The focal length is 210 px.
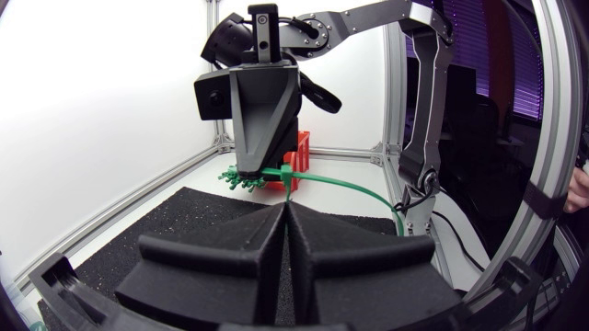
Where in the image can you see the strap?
(354, 188)

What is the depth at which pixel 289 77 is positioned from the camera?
5.44 inches

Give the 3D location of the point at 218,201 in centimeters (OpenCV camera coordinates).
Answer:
(-17.6, 13.6, 51.4)

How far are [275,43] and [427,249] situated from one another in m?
0.154

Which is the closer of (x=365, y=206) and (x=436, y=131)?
(x=436, y=131)

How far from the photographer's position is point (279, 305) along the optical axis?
0.239 meters

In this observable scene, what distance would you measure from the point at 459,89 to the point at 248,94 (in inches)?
70.37

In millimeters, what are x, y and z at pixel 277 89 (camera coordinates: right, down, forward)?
(-6, -42, 142)

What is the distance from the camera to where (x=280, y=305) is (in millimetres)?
239

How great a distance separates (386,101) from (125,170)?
34.54 inches

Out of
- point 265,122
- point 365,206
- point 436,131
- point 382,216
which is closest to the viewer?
point 265,122

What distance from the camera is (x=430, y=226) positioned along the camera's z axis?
32.7cm

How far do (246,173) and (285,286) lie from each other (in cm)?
26.9

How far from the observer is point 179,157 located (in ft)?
2.383

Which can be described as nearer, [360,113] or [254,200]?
[254,200]

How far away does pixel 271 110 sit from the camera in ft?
0.449

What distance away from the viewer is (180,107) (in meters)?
0.711

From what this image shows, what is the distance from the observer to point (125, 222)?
0.419 meters
